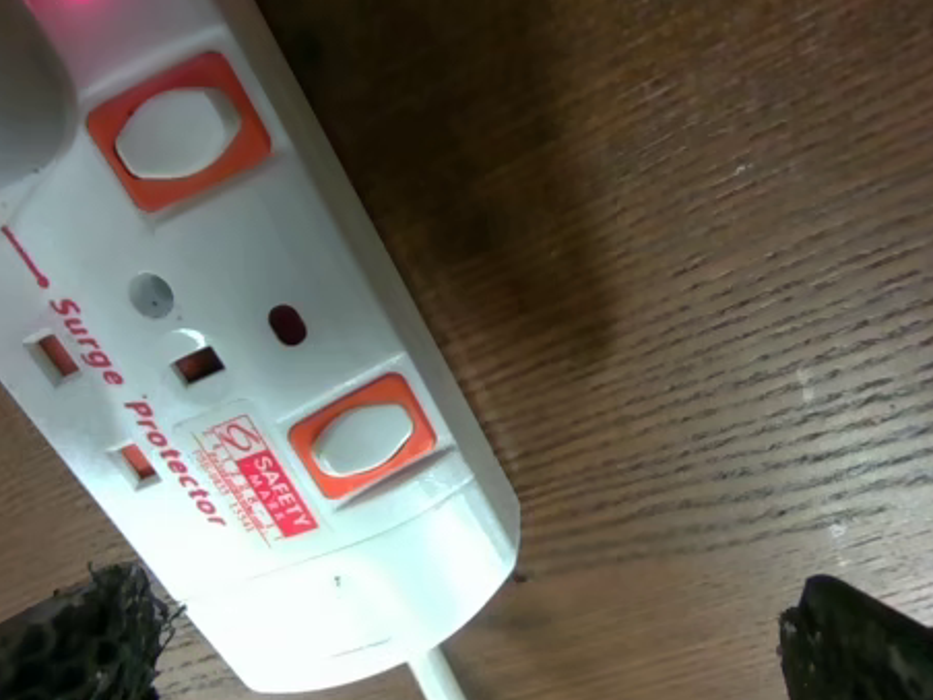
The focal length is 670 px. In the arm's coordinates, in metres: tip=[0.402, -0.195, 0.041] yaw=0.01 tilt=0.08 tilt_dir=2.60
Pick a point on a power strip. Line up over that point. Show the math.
Power strip: at (170, 290)
Spot straight below the gripper: (490, 486)
Gap right in the image ≈ -0.050 m
Gap up in the image ≈ 0.038 m
Image right, in the arm's axes = (cos(yaw), sin(yaw)) = (cos(0.01), sin(0.01)) = (1.000, 0.010)
Image up, in the arm's axes = (-sin(yaw), cos(yaw)) = (-0.010, 1.000)
Move = gap right * image right + gap up * image up = -0.050 * (1.000, 0.010) + 0.038 * (-0.010, 1.000) = (-0.050, 0.037) m
Goal = tip + move = (0.402, -0.195) + (-0.050, 0.037) = (0.352, -0.158) m
Length of the move = sqrt((-0.050)^2 + 0.037^2) = 0.062 m
Lined up before the move (within 0.02 m)? 0.062 >= 0.02, so no
